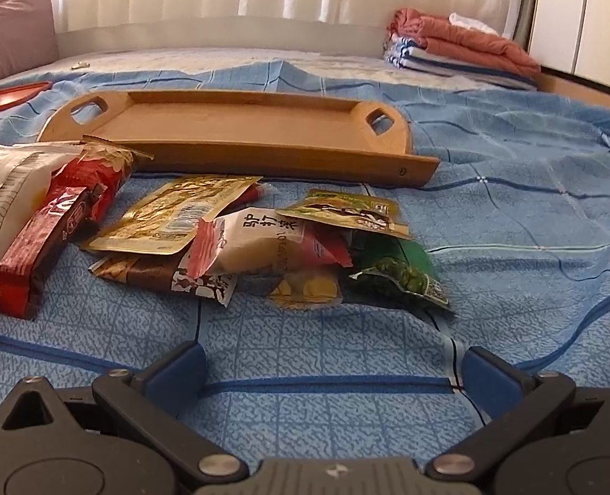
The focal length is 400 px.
### I need the actual distance from the spot at pixel <23, 269> to the spot at pixel <63, 7>, not the on-screen one. Round it.
Approximately 76 in

### i need the depth for the spot at pixel <438, 421>
Round it.
Approximately 5 in

### Distance from camera: which is greater, the spot at pixel <438, 432> or the spot at pixel <378, 141>?
The spot at pixel <378, 141>

